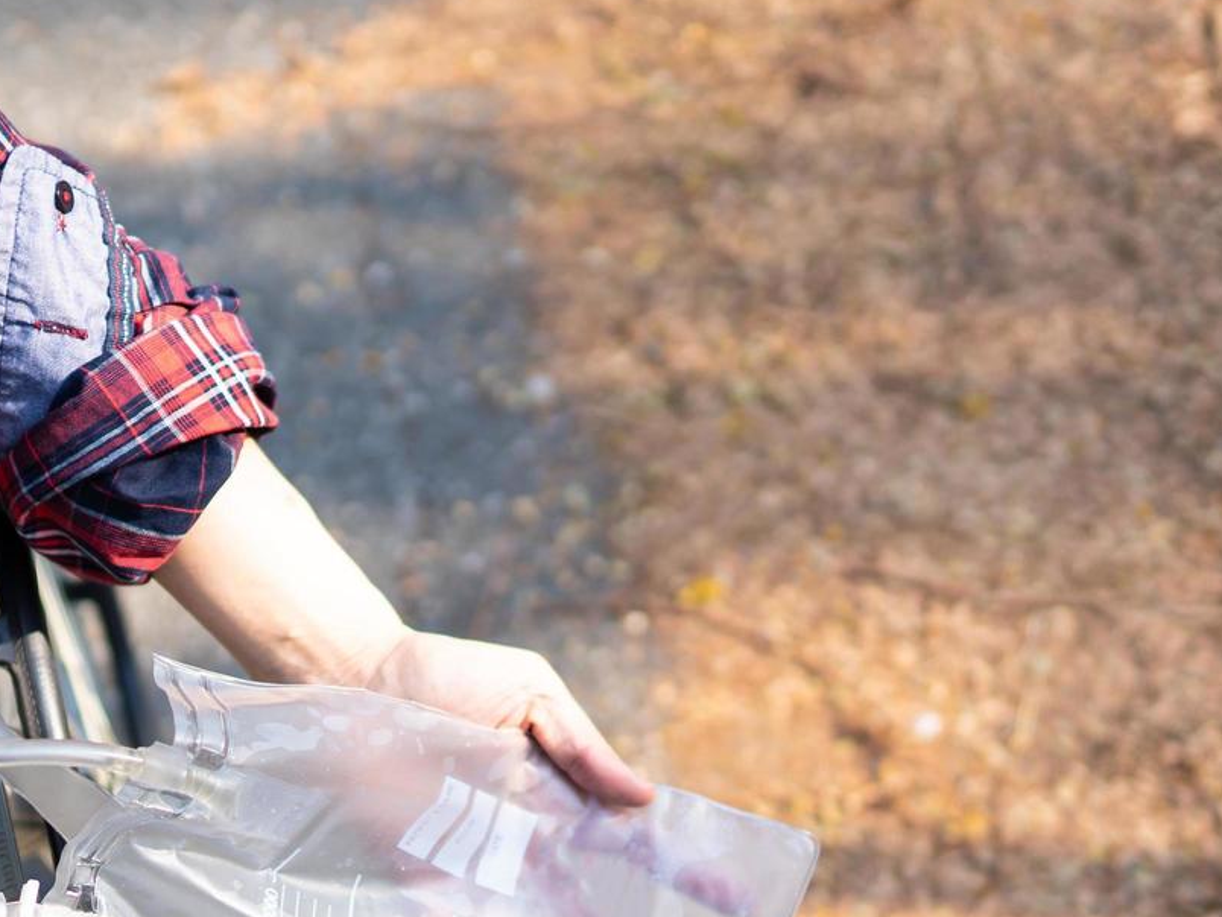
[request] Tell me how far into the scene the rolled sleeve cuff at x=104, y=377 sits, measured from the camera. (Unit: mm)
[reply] 795 millimetres.
